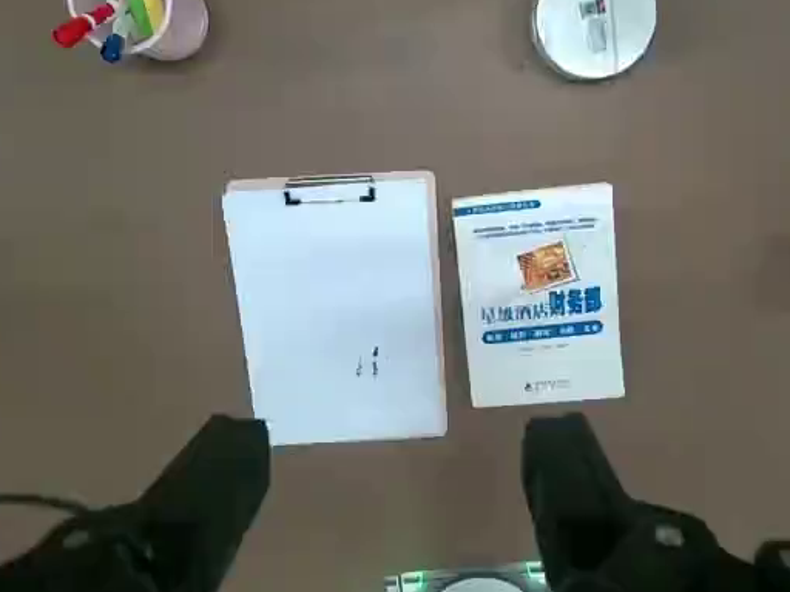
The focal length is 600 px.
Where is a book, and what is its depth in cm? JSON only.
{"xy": [537, 293], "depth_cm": 64.9}
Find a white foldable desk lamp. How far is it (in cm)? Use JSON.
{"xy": [597, 11], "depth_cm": 58.1}
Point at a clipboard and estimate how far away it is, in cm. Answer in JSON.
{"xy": [338, 306], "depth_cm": 65.8}
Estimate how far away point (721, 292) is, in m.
0.665
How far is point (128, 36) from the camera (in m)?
0.541
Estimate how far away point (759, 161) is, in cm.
63.8
